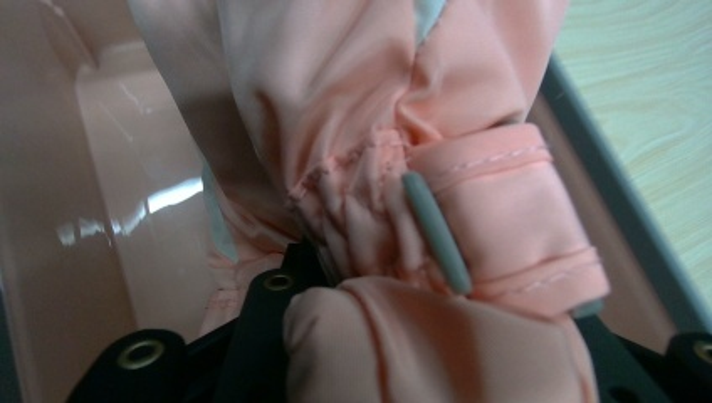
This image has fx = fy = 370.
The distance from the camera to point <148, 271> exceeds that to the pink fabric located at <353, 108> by 0.093 m.
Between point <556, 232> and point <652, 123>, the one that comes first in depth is point <556, 232>.
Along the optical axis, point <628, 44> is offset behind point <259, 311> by 0.250 m.
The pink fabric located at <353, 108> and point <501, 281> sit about 0.045 m from each other.
